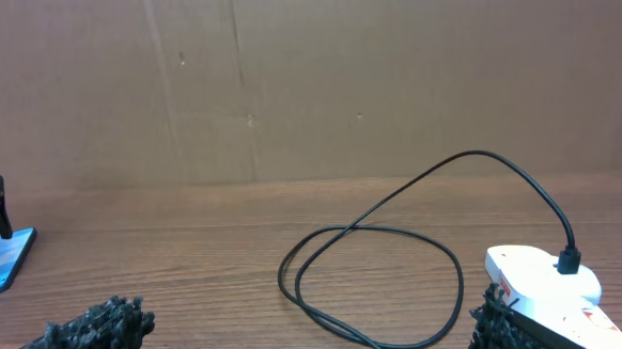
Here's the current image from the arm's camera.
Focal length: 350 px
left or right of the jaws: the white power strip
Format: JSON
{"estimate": "right"}
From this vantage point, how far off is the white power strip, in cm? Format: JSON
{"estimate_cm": 26.8}
